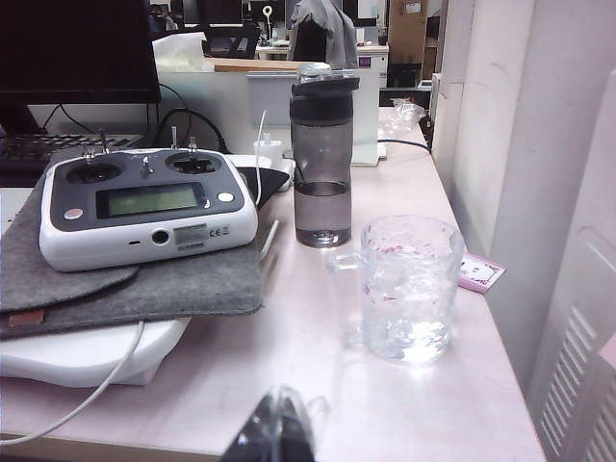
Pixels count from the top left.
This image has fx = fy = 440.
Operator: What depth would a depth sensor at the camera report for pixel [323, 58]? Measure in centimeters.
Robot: 298.4
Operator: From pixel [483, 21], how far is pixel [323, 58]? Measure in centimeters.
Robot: 251.4
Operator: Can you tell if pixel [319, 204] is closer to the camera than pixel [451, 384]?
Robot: no
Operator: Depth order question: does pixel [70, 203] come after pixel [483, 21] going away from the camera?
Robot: no
